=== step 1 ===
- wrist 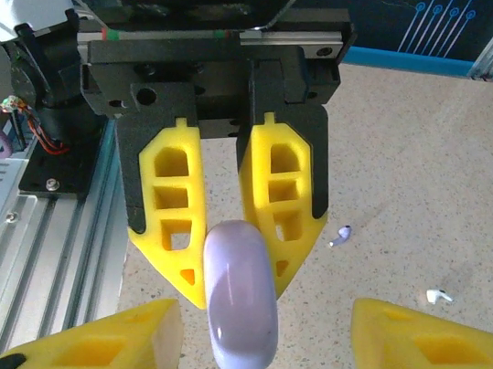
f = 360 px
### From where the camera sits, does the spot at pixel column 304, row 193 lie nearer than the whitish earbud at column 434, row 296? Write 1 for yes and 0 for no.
1

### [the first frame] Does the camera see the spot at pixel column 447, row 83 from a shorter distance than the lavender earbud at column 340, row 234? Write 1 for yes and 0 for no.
0

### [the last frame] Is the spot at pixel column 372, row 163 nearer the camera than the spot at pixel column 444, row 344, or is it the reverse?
The spot at pixel column 444, row 344

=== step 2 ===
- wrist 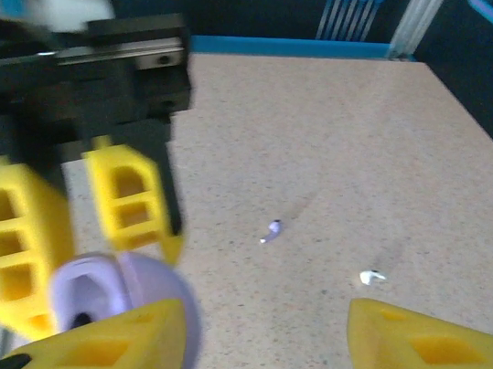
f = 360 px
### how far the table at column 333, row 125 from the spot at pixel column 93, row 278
514 mm

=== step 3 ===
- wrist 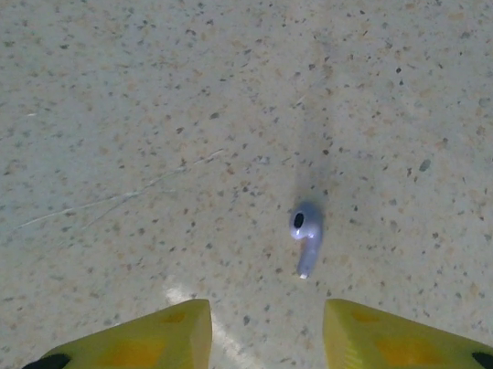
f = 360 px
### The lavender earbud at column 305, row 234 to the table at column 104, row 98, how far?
122 mm

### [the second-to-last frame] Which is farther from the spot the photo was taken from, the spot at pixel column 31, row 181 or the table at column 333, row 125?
The table at column 333, row 125

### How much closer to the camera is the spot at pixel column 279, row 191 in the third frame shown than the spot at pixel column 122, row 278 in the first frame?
197 mm

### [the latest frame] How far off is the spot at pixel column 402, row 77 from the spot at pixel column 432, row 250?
74 mm

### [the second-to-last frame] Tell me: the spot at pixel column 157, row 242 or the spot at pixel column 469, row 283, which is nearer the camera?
The spot at pixel column 157, row 242

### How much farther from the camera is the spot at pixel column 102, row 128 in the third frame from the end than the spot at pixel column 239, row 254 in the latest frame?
302 mm

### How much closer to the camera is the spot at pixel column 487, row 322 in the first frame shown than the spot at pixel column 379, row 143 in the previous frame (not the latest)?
180 mm

